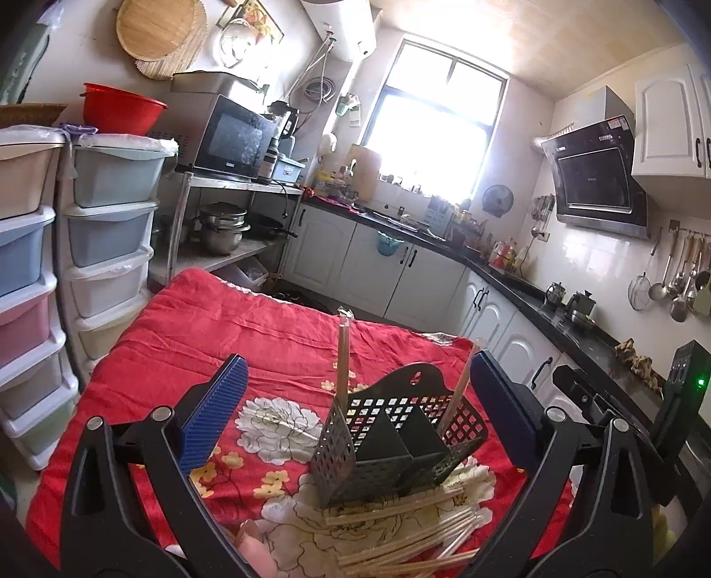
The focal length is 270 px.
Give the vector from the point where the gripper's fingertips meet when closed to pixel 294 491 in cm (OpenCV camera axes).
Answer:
(-6.3, 18.5, 9.3)

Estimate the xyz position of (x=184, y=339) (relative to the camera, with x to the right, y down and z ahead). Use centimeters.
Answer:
(-26.9, 8.9, 36.8)

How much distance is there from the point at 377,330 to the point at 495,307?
877 mm

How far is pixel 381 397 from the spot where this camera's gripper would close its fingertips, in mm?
158

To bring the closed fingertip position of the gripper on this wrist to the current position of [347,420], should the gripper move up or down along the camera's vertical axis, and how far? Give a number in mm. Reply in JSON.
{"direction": "down", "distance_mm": 109}

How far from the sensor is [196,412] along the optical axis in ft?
0.22

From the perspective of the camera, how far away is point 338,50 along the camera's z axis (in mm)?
1500

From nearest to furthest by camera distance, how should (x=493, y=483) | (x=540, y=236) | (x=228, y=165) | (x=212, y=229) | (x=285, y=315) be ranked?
(x=493, y=483) < (x=285, y=315) < (x=228, y=165) < (x=212, y=229) < (x=540, y=236)

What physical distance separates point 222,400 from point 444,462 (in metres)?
0.28

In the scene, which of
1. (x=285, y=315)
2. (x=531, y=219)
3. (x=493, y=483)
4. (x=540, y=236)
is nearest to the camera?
(x=493, y=483)

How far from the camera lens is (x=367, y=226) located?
1.81m

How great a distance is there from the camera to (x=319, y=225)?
1.85m

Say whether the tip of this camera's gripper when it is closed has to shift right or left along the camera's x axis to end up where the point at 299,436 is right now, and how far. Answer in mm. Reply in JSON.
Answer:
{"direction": "left", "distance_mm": 68}

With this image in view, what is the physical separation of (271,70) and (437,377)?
1827mm

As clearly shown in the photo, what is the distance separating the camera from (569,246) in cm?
140.1

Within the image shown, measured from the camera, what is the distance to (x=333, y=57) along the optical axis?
1.64 meters

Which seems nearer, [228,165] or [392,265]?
[228,165]

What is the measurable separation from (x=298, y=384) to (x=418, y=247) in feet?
5.12

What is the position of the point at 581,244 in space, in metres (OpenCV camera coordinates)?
(1.428, -0.249, 1.275)

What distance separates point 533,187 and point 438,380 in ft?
8.37

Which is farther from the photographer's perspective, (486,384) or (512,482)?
(512,482)

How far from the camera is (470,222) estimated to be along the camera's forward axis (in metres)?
2.15

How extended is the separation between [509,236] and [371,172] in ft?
4.41

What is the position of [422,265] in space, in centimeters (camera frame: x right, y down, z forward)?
(46.1, -12.7, 183.4)

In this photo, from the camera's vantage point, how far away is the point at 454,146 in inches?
85.42

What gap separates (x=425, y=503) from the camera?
0.24m

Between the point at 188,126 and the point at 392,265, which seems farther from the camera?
the point at 392,265
